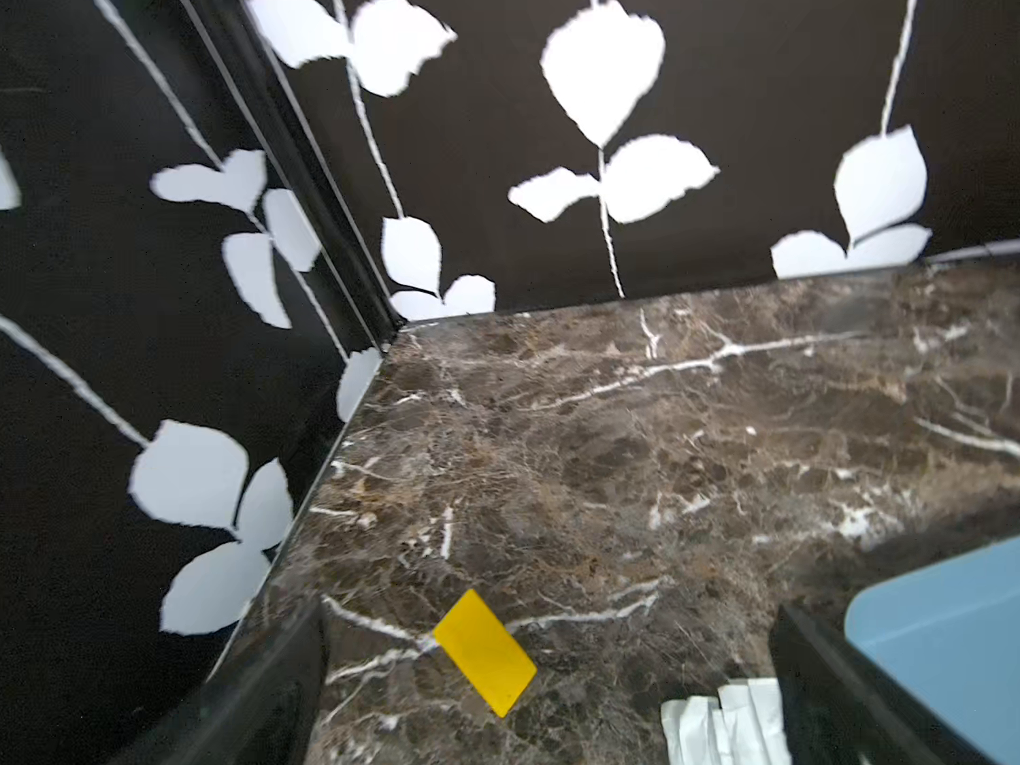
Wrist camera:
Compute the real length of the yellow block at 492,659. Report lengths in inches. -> 2.3
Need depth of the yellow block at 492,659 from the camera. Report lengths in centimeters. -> 24.9
